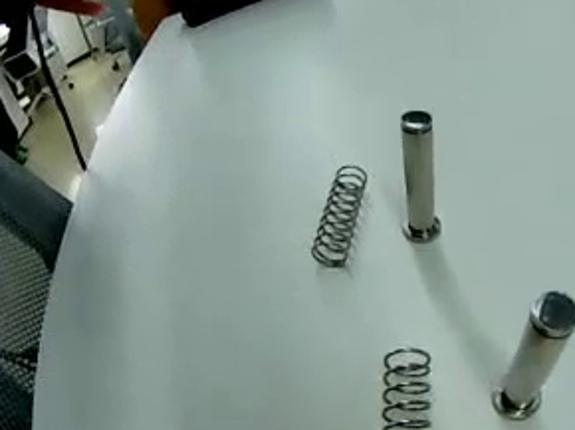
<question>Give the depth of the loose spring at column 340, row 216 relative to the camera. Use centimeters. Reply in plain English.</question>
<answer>The camera is separated from the loose spring at column 340, row 216 by 19.3 centimeters.</answer>
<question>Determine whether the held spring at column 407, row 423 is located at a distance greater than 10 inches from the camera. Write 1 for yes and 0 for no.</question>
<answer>0</answer>
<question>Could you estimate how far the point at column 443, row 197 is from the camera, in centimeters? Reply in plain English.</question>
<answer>From where the picture was taken, the point at column 443, row 197 is about 19.1 centimeters away.</answer>
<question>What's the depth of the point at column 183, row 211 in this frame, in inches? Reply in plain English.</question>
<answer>Seen from the camera, the point at column 183, row 211 lies at a depth of 9.4 inches.</answer>
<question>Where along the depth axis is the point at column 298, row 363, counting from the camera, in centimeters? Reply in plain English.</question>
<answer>From the viewpoint of this photo, the point at column 298, row 363 is 15.0 centimeters away.</answer>
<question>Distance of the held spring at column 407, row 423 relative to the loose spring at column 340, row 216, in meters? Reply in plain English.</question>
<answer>The segment joining the loose spring at column 340, row 216 and the held spring at column 407, row 423 has a length of 0.100 meters.</answer>
